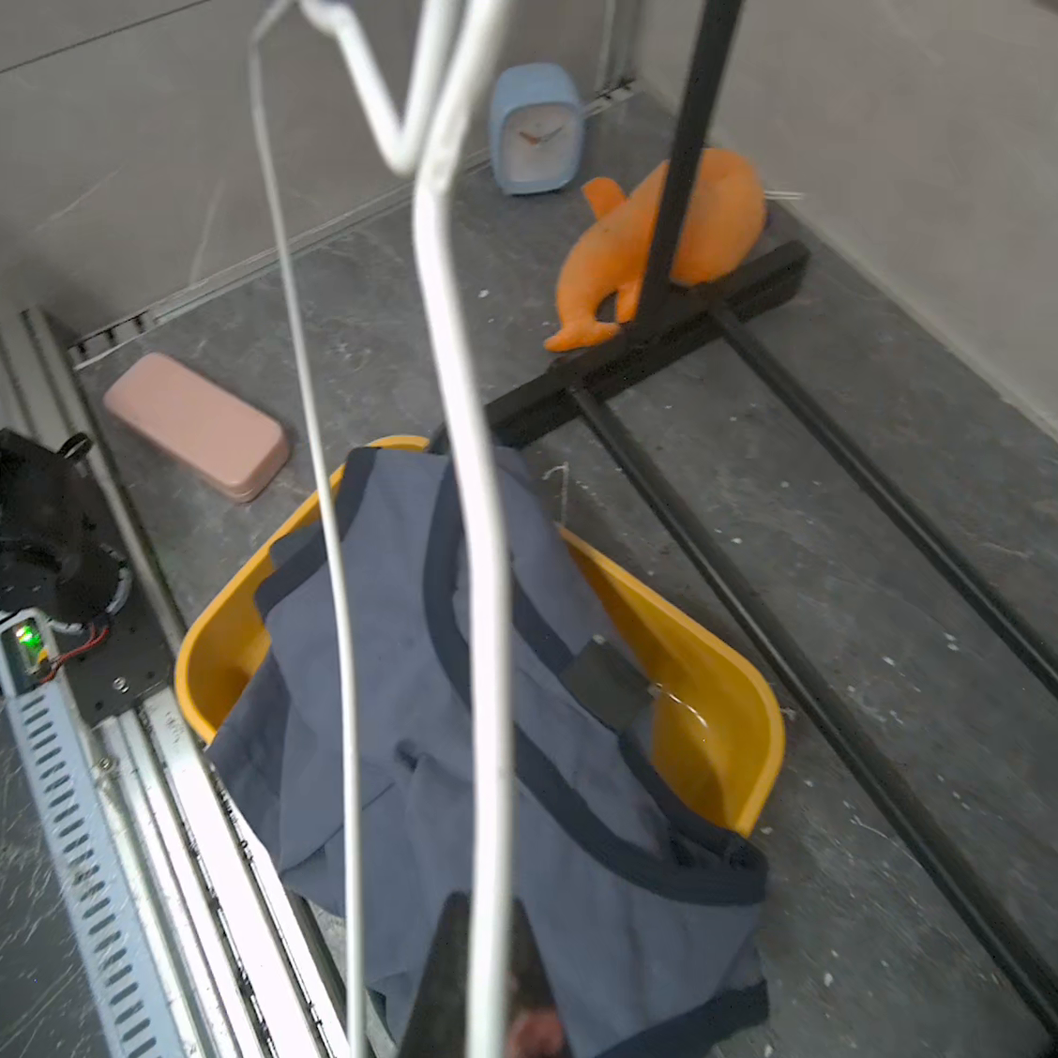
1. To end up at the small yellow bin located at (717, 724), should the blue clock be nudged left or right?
right
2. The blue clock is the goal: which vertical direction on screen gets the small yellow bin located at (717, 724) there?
up
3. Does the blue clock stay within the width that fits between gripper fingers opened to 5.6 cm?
Nope
